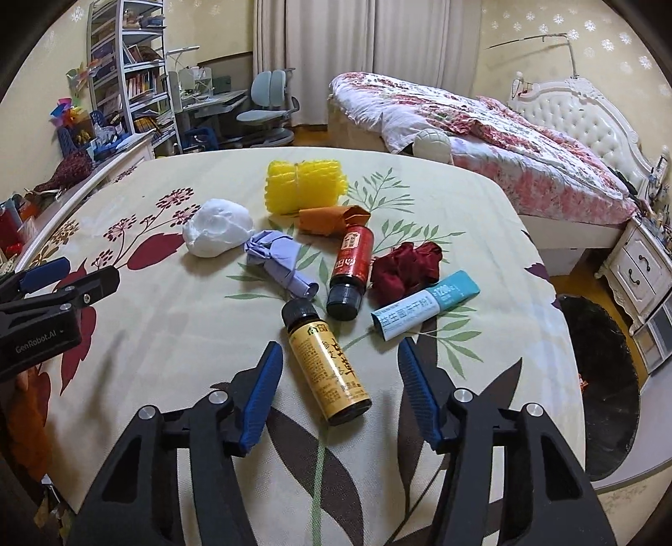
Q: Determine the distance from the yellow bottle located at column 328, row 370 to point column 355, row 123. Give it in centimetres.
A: around 98.2 cm
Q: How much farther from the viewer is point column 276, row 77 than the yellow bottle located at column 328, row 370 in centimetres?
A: around 160.8 cm
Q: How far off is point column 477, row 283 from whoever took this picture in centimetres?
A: around 18.4 cm
